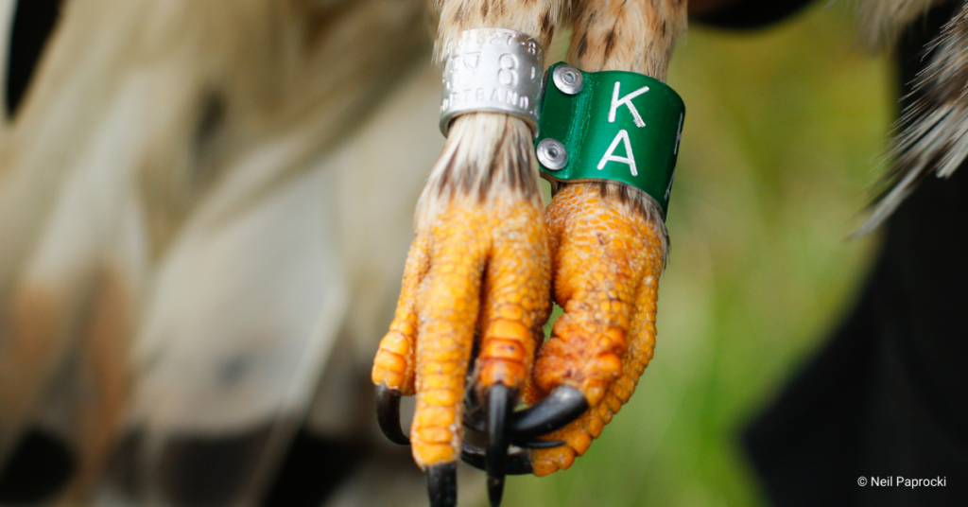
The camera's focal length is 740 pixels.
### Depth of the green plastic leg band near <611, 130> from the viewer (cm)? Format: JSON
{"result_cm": 8.2}

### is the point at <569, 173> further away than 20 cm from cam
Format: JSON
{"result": false}

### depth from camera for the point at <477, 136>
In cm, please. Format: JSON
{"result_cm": 7.8}

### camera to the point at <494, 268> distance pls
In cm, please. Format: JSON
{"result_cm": 7.3}

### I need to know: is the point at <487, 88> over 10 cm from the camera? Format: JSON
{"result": false}

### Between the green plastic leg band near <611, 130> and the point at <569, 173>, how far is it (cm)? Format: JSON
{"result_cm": 0.7}

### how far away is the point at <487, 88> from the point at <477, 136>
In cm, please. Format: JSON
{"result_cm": 0.5}

